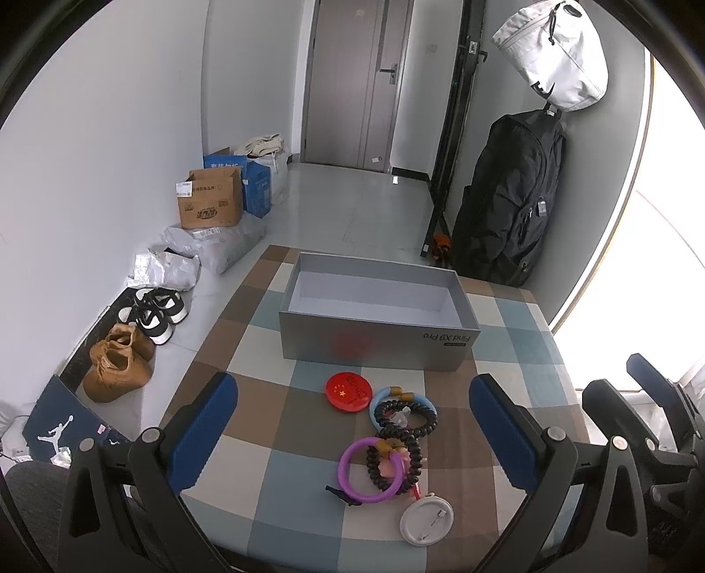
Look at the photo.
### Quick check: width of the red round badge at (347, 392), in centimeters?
4.2 cm

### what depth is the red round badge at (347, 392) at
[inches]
9.0 in

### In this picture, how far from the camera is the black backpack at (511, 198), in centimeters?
43.6 cm

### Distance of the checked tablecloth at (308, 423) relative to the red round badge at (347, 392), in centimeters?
4.5 cm

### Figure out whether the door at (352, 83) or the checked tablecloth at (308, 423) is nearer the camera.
The checked tablecloth

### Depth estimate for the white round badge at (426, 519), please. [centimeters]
14.3 cm

